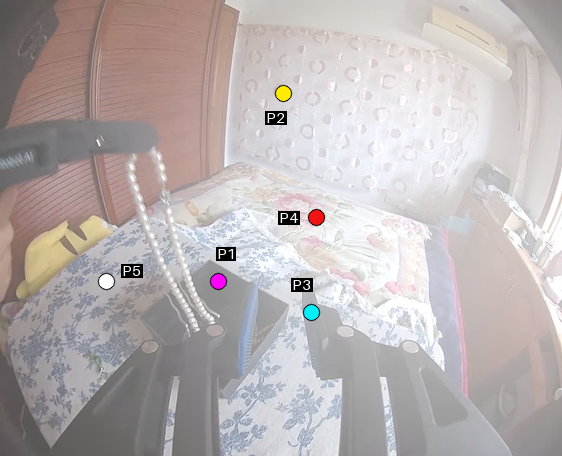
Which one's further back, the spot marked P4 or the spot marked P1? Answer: spot marked P4
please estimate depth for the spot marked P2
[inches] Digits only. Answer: 67.2
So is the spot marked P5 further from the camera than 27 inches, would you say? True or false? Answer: false
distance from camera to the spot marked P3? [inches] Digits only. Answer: 3.6
